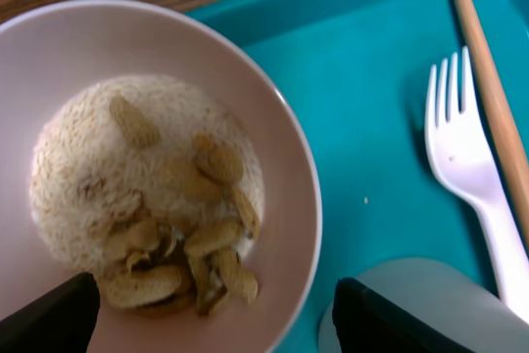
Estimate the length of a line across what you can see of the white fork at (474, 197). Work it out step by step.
Actual span ≈ 9.8 cm
Edges: (437, 67), (505, 303)
Span in pixels = sqrt((505 - 437)^2 + (303 - 67)^2) = 246 px
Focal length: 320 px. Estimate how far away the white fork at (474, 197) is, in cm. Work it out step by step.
Depth = focal length * actual span / span in pixels = 320 * 9.8 / 246 = 12.7 cm
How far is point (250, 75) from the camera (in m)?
0.081
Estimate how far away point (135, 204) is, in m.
0.120
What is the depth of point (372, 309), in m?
0.074
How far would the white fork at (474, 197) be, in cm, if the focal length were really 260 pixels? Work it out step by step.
Depth = focal length * actual span / span in pixels = 260 * 9.8 / 246 = 10.4 cm
